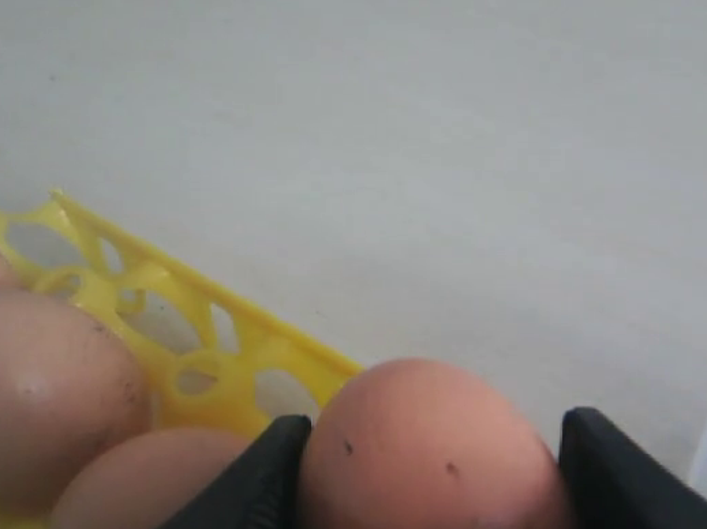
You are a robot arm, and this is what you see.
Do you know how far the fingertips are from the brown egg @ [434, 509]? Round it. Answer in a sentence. Measured at the fingertips, my distance to the brown egg @ [434, 509] is 3 centimeters.
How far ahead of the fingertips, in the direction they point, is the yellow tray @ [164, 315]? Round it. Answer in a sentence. In the gripper's forward direction, the gap from the tips to the yellow tray @ [164, 315] measures 9 centimeters.
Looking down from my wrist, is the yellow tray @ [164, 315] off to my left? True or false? true
